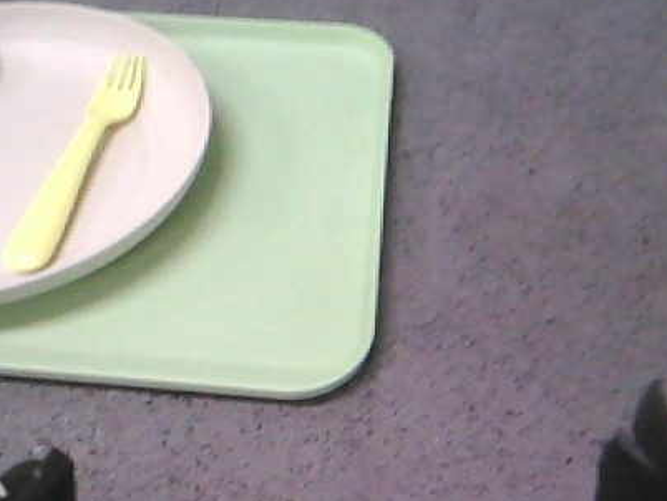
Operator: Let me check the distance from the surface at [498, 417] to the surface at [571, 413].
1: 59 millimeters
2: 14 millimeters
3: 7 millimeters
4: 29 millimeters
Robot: 4
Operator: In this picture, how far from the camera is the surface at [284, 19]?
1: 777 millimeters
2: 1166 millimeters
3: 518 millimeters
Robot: 3
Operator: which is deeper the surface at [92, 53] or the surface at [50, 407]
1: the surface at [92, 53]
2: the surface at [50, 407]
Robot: 1
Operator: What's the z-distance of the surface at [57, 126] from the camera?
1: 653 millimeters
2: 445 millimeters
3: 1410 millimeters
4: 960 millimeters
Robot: 2
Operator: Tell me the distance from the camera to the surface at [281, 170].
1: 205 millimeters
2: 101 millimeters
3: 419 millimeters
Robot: 3
